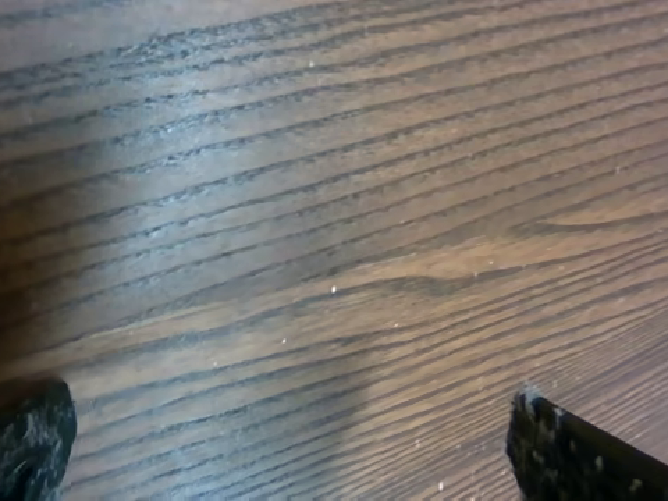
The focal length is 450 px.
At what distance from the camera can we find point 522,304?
0.558 ft

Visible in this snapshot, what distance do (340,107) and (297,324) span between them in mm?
59

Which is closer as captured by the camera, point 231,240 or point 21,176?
point 21,176

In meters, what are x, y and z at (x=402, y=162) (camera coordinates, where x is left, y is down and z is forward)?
(-0.019, -0.025, 0.133)

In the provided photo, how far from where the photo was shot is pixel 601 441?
0.073 metres

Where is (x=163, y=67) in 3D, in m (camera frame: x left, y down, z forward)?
(0.037, -0.040, 0.095)

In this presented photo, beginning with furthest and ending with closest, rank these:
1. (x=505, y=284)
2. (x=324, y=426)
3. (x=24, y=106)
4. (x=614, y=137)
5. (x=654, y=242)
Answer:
(x=654, y=242) > (x=614, y=137) > (x=505, y=284) > (x=324, y=426) > (x=24, y=106)

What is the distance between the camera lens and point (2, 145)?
0.265 ft

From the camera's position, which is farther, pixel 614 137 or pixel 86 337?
pixel 614 137

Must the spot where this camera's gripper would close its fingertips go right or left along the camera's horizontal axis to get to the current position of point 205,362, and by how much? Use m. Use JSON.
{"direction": "left", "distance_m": 0.022}

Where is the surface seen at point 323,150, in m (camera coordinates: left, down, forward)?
(0.003, -0.026, 0.118)

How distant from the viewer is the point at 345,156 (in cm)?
12.2

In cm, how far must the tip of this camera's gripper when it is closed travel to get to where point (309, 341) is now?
3.0

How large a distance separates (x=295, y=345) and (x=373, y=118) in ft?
0.214

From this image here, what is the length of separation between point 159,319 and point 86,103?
0.160 ft

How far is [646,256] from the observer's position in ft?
0.692

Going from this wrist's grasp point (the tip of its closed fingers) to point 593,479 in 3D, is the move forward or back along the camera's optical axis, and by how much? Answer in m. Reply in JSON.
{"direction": "back", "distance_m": 0.022}

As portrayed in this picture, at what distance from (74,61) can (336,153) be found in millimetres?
64

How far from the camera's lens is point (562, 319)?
0.605 ft

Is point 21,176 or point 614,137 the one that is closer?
point 21,176

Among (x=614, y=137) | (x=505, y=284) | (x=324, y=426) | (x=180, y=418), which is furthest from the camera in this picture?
(x=614, y=137)

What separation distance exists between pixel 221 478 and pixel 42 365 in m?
0.054

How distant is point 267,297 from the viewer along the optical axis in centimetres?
11.5

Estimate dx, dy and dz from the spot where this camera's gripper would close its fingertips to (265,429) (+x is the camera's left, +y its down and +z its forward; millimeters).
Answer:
(9, 14, 25)

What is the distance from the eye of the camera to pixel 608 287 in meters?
0.198

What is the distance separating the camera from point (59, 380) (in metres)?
0.091
